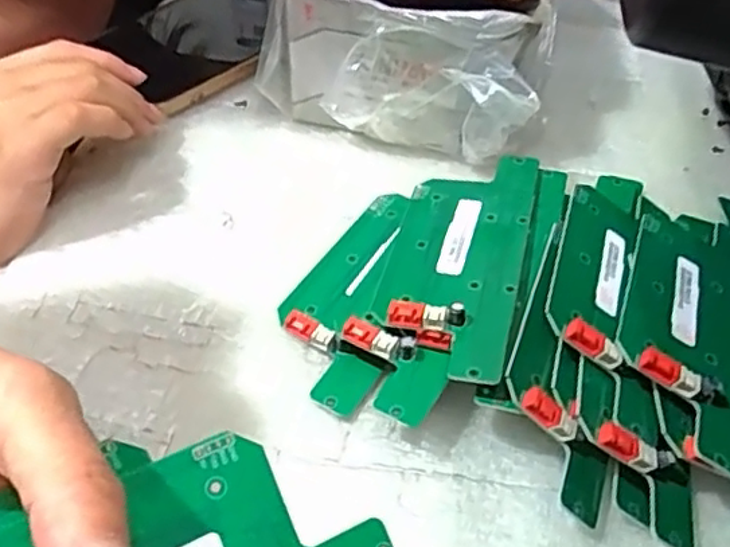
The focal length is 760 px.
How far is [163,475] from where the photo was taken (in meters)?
0.186

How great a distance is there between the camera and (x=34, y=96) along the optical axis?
0.329m

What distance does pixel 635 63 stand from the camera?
17.79 inches

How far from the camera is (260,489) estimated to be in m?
0.193

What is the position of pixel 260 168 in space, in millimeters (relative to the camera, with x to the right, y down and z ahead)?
(-54, -54, 389)

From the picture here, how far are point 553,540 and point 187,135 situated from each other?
26.7cm

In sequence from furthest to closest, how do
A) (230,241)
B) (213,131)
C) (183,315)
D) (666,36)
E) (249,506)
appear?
(213,131), (230,241), (183,315), (249,506), (666,36)

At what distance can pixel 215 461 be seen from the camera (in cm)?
19.1

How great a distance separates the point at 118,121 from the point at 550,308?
0.207 metres

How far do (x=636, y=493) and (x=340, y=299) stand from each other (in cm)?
14.0

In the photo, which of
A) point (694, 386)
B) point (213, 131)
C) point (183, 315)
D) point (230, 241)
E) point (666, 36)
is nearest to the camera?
point (666, 36)

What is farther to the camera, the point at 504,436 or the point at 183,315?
the point at 183,315

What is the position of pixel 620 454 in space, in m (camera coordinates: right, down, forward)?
(0.087, 0.062, 0.259)

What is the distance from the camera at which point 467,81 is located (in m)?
0.353

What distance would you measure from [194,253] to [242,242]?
2.3 cm

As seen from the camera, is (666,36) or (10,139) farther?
(10,139)

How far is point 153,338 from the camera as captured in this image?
32.0cm

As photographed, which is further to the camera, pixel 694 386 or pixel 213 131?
pixel 213 131

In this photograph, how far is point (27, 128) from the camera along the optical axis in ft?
1.052

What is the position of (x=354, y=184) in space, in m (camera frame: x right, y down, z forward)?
(-0.005, -0.045, 0.383)

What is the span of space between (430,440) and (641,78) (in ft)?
0.897

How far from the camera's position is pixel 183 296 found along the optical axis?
1.087 feet

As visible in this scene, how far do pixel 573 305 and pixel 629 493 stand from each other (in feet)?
0.232
